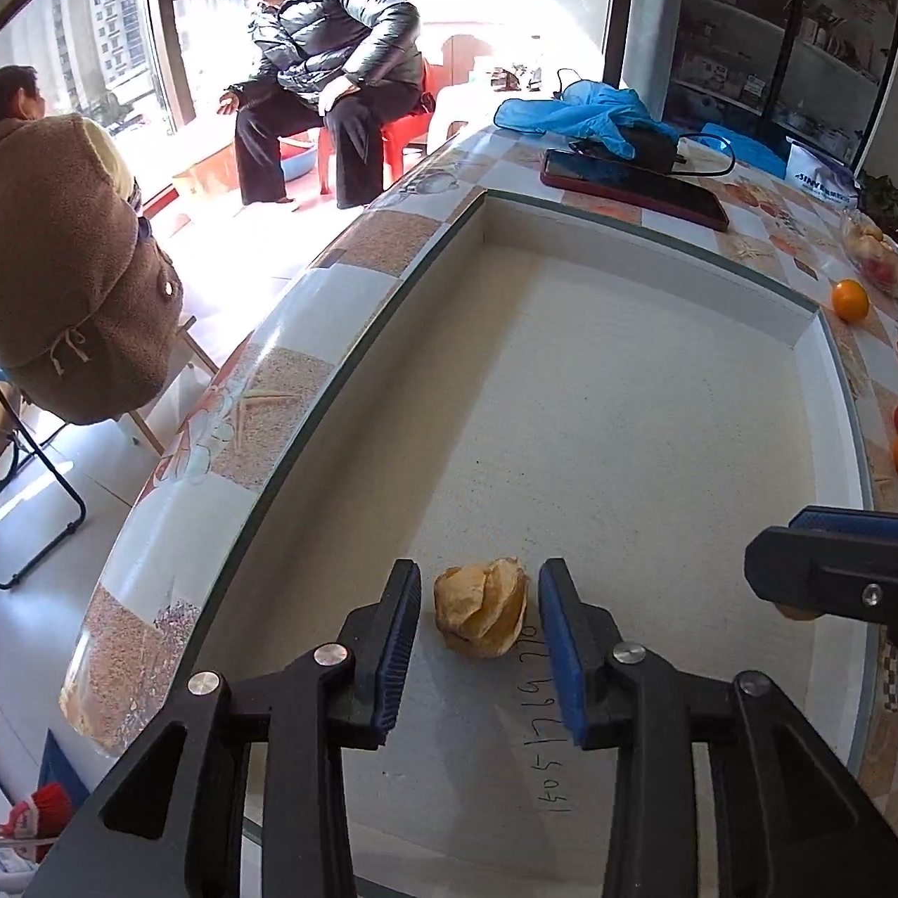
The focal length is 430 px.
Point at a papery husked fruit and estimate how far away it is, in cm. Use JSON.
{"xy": [483, 607], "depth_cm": 11.1}
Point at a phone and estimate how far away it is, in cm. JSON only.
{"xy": [633, 190], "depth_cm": 27.8}
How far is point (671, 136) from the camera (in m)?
0.306
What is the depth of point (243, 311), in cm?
100.3
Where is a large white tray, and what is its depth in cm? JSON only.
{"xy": [629, 378], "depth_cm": 18.2}
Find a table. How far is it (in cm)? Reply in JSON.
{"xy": [291, 388], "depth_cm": 16.8}
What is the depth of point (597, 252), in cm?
21.5
